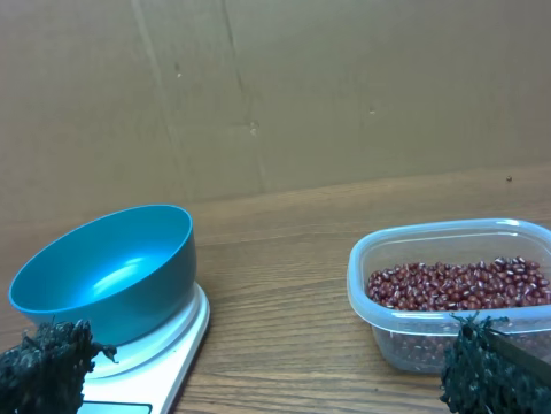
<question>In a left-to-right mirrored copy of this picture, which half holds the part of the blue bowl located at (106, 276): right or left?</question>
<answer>right</answer>
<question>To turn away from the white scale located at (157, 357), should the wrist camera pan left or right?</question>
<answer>right</answer>
